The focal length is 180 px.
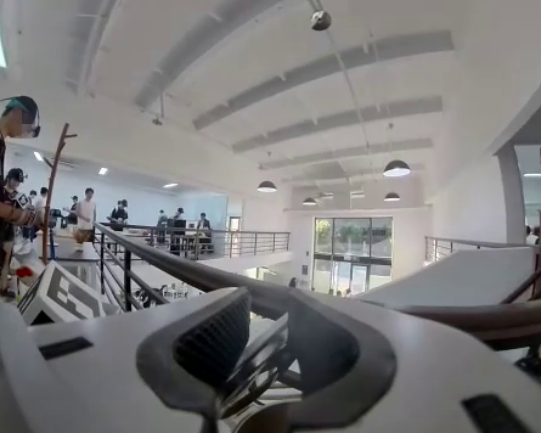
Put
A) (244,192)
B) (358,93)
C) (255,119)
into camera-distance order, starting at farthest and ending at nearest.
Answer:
1. (244,192)
2. (255,119)
3. (358,93)

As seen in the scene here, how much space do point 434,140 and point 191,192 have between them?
7.264 metres

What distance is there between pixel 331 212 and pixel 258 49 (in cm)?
533.2

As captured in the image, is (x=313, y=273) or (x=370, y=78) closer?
(x=370, y=78)

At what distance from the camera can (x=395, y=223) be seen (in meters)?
5.333

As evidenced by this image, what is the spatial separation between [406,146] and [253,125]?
408.7 cm

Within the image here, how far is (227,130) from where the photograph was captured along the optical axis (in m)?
4.569

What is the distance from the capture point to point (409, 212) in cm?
516.3

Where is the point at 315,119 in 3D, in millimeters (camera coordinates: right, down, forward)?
(1086, -2297, 3954)

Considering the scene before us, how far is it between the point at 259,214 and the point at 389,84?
4.989 metres

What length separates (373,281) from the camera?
18.475 feet

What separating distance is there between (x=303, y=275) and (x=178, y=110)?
6460 millimetres

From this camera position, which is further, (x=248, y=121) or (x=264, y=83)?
(x=248, y=121)

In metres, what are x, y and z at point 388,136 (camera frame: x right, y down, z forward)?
(2.998, -1.966, 3.907)

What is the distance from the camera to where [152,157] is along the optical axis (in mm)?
4090

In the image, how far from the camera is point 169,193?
17.764 feet

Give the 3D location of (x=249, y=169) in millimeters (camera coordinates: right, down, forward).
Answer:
(-694, -1567, 5962)

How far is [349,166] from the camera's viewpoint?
18.223 ft

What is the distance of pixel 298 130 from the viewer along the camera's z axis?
4.280m

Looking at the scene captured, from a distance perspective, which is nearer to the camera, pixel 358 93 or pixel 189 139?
pixel 358 93

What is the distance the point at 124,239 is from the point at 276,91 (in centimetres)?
326.0

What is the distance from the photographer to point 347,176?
5.841 m

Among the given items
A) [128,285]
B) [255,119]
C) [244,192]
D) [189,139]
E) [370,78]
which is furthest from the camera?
[244,192]
